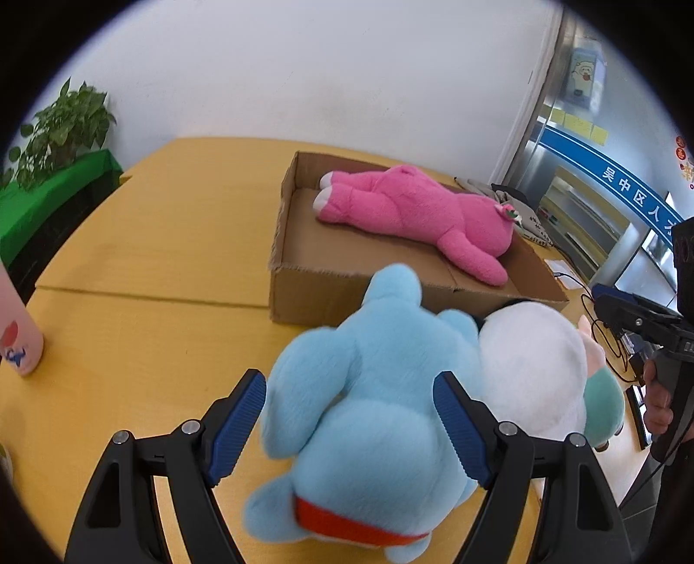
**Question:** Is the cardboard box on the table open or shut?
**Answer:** Open at the top

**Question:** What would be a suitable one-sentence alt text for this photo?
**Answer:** A gripper reaches toward plush toys on a yellow table, with a pink one lying in a cardboard box.

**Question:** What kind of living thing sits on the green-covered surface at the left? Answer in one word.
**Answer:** Plant

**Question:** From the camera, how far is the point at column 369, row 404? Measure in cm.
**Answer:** about 12.4cm

